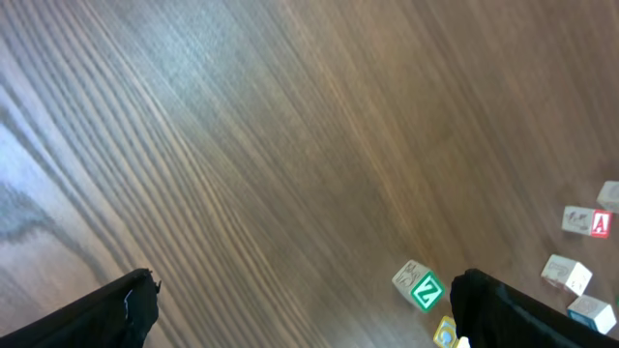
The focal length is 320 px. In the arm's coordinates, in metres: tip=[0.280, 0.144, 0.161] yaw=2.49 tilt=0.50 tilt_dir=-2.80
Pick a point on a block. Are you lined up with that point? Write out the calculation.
Block: pixel (566, 274)
Where the gripper would land: (249, 205)
Error right in the image ≈ 0.345 m
Error up in the image ≈ -0.085 m
Image right, in the arm's axes = (cos(yaw), sin(yaw)) = (cos(2.49), sin(2.49)) = (-0.795, 0.606)
Image up, in the arm's axes = (-sin(yaw), cos(yaw)) = (-0.606, -0.795)
Move = error right * image right + error up * image up = 0.345 * (-0.795, 0.606) + (-0.085) * (-0.606, -0.795) = (-0.223, 0.277) m
New position = tip + move = (0.280, 0.144) + (-0.223, 0.277) = (0.057, 0.421) m
Length of the move = sqrt((-0.223)^2 + 0.277^2) = 0.356 m
Lined up (within 0.02 m)? 0.356 >= 0.02, so no
